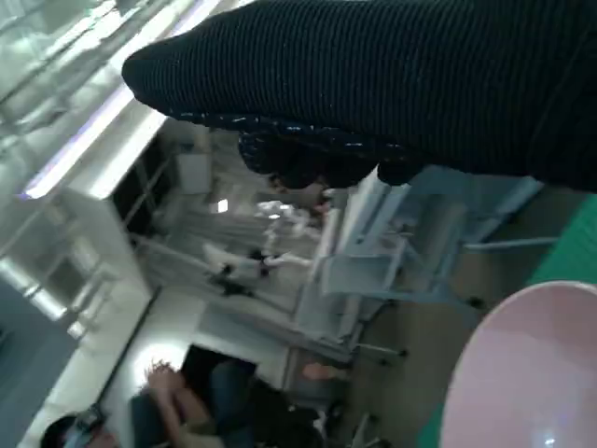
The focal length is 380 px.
The range from the camera to the surface at (261, 293) is 4.18 metres.
In this image, the depth of the surface at (20, 341) is roughly 2.99 metres.
From the surface at (513, 422) to the surface at (261, 293) it is 4.00 metres.
The range from the camera to the surface at (443, 276) is 1.38 metres.
The distance between the lens and the surface at (498, 220) is 1.84 metres.
